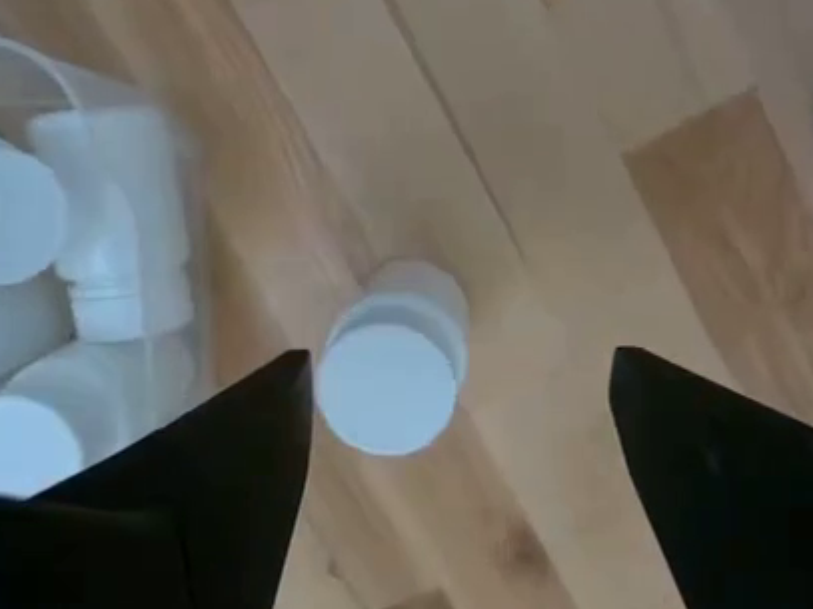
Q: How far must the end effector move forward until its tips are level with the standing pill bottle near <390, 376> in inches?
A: Approx. 1.8 inches.
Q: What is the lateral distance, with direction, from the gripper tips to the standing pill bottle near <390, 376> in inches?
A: Best guess: 0.6 inches to the left.
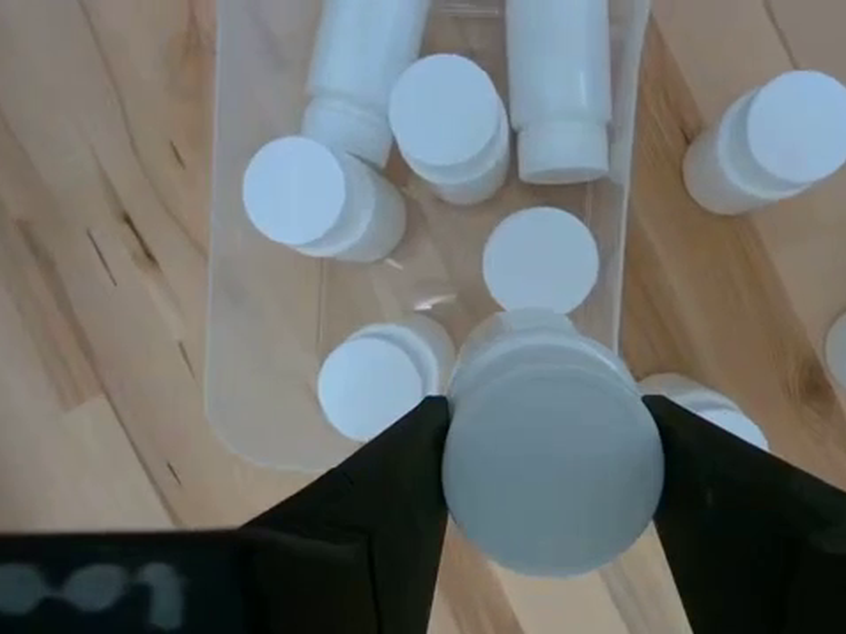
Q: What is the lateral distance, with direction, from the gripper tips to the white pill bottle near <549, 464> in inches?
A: Best guess: 0.1 inches to the left.
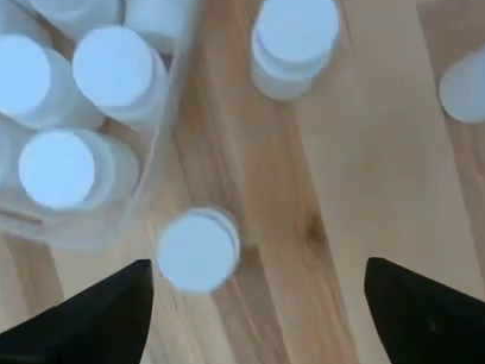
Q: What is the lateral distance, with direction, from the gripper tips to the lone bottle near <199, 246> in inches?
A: Best guess: 0.9 inches to the left.
